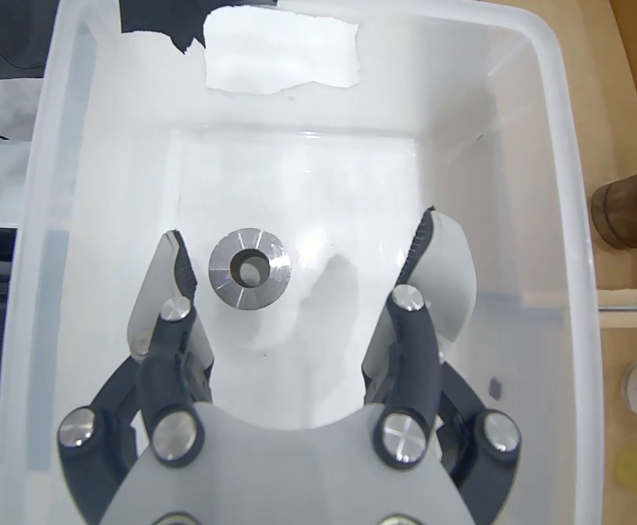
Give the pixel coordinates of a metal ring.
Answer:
[249, 268]

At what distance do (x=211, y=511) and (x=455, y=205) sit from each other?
0.18 metres

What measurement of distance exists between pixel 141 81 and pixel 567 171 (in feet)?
0.67

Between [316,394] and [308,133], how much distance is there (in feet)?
0.55

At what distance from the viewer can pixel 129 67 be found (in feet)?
0.44

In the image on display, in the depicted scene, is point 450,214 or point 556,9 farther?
point 556,9

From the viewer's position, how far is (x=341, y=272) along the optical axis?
7.80 inches

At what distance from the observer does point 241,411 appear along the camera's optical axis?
0.608 ft

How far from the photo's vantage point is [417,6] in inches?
4.27

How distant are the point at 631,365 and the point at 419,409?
0.26 meters

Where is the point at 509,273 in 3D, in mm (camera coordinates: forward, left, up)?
(141, -87, -5)

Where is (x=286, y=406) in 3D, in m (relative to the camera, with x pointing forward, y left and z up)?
(0.189, 0.019, -0.085)

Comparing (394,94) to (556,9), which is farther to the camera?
(556,9)

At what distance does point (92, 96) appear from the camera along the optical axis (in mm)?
113

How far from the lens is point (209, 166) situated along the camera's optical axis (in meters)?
0.19

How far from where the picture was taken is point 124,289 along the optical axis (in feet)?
0.58

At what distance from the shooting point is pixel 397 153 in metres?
0.21

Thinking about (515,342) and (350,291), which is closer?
(515,342)

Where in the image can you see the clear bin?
[569,170]
